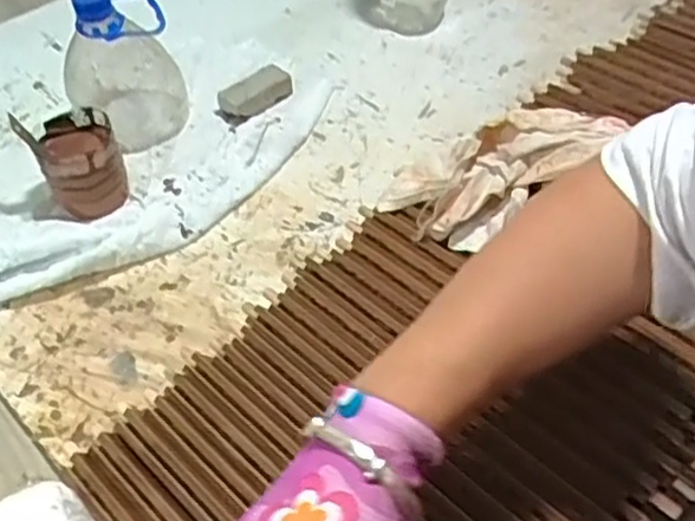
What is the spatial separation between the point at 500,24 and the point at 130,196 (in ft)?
1.415

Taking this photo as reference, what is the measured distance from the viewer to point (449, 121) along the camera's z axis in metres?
0.708

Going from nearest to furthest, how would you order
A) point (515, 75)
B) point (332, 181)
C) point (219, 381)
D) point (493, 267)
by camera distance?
1. point (493, 267)
2. point (219, 381)
3. point (332, 181)
4. point (515, 75)

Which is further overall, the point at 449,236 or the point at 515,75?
the point at 515,75

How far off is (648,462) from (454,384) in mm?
178

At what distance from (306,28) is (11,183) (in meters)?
0.359

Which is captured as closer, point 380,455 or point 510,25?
point 380,455

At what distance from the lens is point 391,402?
1.026 ft

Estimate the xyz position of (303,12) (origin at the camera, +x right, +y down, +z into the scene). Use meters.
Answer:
(-0.050, -0.282, 0.856)

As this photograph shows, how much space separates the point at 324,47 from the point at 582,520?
21.88 inches

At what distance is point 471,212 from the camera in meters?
0.530

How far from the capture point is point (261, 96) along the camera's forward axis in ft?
2.336

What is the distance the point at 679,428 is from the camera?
1.449 feet

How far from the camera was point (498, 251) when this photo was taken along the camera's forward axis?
0.360m

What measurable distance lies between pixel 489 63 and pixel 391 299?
358 mm

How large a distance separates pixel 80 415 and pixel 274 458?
163 mm

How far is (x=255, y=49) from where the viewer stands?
2.586 feet

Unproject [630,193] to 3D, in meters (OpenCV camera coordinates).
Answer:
(0.129, -0.031, 0.339)

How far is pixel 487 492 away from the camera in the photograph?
417 millimetres

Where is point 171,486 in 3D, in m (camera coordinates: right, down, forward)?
(-0.099, 0.128, 0.431)

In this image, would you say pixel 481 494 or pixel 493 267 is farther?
pixel 481 494

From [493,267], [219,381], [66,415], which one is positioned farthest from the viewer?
[66,415]

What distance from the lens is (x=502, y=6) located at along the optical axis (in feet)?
2.712
